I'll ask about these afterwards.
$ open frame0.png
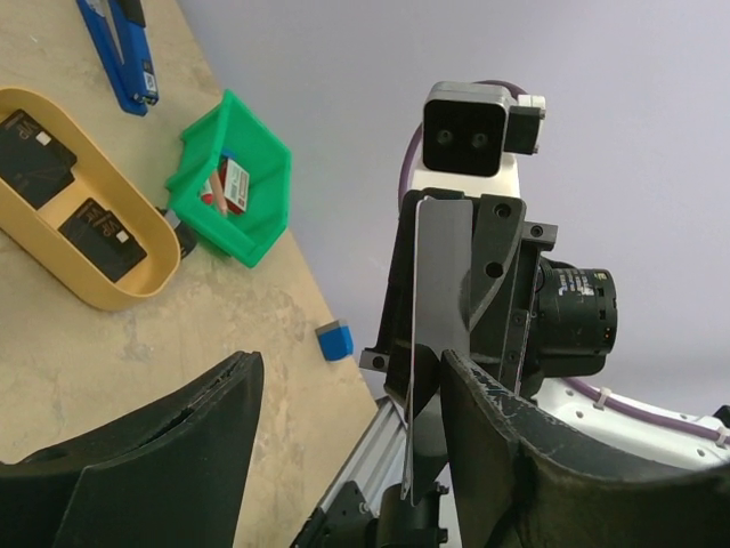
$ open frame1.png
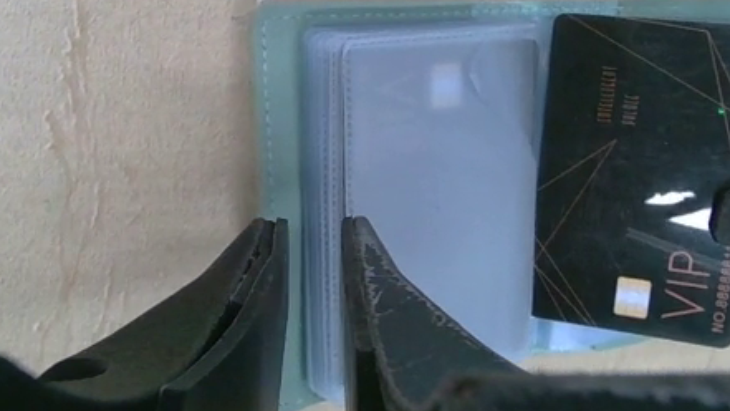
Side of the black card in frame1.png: right.
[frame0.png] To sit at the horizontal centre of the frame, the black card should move right.
